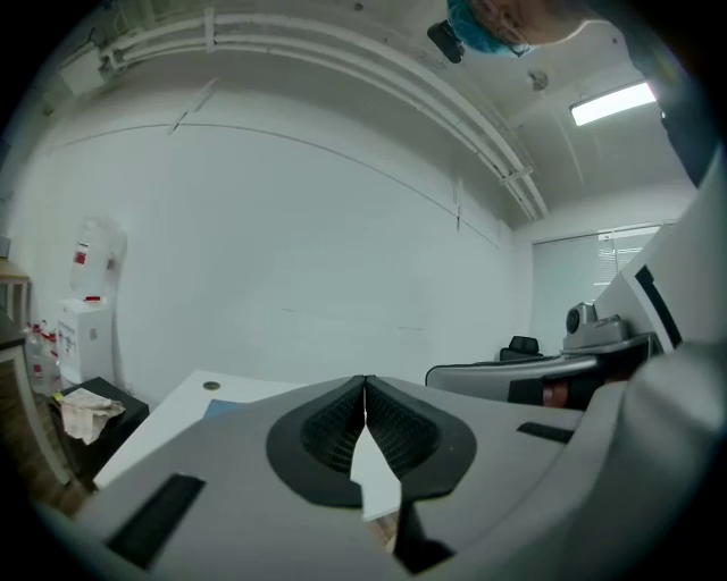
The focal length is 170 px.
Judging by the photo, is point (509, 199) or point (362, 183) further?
point (509, 199)

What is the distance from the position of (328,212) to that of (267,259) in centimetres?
44.5

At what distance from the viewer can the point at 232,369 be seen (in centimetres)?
73.4

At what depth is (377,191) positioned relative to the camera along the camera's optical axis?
109.4 cm

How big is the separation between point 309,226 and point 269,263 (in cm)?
30.5

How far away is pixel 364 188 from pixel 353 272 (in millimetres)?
582

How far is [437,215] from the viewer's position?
4.311 feet

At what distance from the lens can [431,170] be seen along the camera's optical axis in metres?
1.315

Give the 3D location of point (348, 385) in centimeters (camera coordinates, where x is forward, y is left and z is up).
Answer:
(9.3, 0.9, -5.6)

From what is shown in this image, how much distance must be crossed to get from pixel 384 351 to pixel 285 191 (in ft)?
3.817

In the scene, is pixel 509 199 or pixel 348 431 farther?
pixel 509 199

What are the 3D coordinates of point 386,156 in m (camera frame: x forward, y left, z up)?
(1.130, -0.186, 1.052)

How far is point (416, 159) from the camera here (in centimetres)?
125.2

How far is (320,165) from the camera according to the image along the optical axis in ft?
3.078

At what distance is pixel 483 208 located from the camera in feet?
5.325

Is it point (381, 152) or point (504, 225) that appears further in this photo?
point (504, 225)

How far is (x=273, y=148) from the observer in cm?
81.8

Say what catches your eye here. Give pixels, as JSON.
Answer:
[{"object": "notebook", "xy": [222, 407]}]
